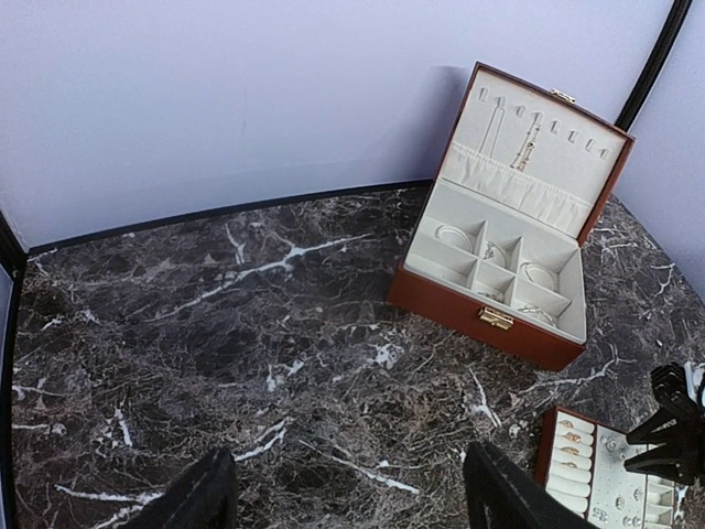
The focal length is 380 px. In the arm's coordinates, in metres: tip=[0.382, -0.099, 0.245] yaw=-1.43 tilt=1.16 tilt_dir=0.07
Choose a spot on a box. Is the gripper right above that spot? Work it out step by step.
Box: at (490, 269)
Spot straight below the gripper: (303, 518)
Offset right in the image ≈ 0.209 m
Offset up in the image ≈ 0.268 m
Image right, in the arm's axes = (cos(yaw), sin(yaw)) = (cos(-1.43), sin(-1.43)) = (0.140, -0.990)
Image up, in the arm's axes = (-sin(yaw), cos(yaw)) = (0.990, 0.140)
Move = offset right · image right + offset up · image up = 0.209 · (0.140, -0.990) + 0.268 · (0.990, 0.140) = (0.295, -0.169) m
Target = tip + move = (0.382, -0.099) + (0.295, -0.169) = (0.677, -0.268) m
Distance to move = √(0.295² + (-0.169)²) = 0.340 m
Lined up (within 0.02 m)? 0.340 ≥ 0.02, so no
